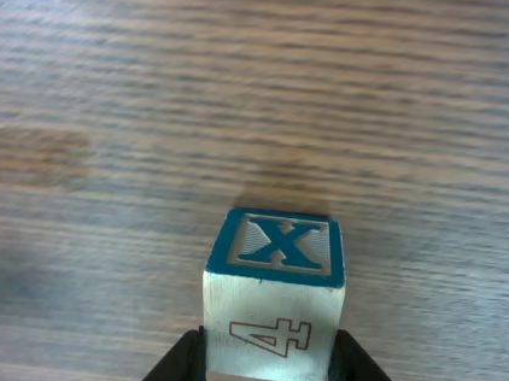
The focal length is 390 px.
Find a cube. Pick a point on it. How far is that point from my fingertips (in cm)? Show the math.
Where the fingertips would meet: pixel (267, 349), depth ≈ 9.5 cm
Cube: pixel (274, 274), depth ≈ 8.3 cm
Forward = object depth − fingertip depth = 8.3 − 9.5 = -1.2 cm
Right of the fingertips ≈ 0.1 cm
Down from the fingertips ≈ -2.0 cm
Distance = √(forward² + right² + down²) = √((-1.2)² + 0.1² + (-2.0)²) = 2.3 cm
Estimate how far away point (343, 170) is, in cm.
10.0
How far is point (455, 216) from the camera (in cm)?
10.4
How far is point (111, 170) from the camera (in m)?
0.104
